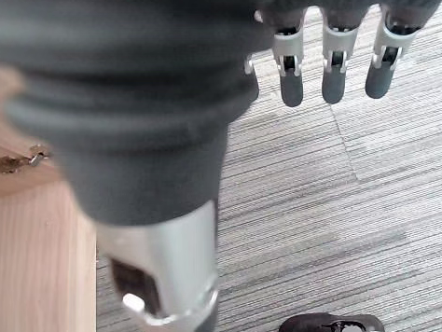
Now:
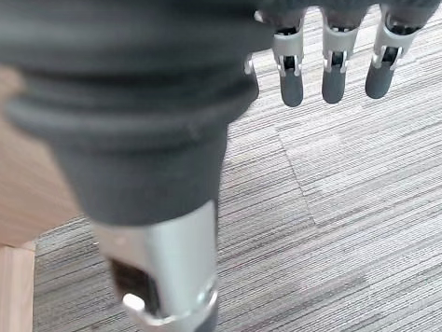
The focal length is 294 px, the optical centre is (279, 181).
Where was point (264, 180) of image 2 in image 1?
[307, 133]
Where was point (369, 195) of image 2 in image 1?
[416, 155]
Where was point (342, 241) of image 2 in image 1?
[384, 198]
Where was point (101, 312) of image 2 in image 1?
hidden
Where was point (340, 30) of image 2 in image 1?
on the gripper
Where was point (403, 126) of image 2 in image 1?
out of view
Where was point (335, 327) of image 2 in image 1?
[372, 277]
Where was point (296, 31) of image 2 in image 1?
on the gripper
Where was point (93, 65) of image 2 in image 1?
on the gripper
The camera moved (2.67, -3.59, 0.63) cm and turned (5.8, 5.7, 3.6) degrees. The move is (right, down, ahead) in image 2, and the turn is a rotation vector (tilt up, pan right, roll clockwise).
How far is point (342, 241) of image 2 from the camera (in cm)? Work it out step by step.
Same point in image 1: (384, 198)
Lens distortion: small
Corrected for the turn = (384, 198) rotated by (-5.8, -5.7, -3.6) degrees = (355, 222)
Parallax in y = 222 - 241 = -19 px
Pixels from centre = 222 - 181 = 41 px
Depth = (focal length * move down - pixels from centre * move ahead) / parallax = (294 * (-3.59) - 41 * 0.63) / (-19) = (-1055.46 - 25.83) / (-19) = -1081.29 / (-19) = 56.9 cm
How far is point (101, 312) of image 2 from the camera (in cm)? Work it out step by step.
Same point in image 1: hidden, so can't triangulate
Estimated depth: about 53.6 cm
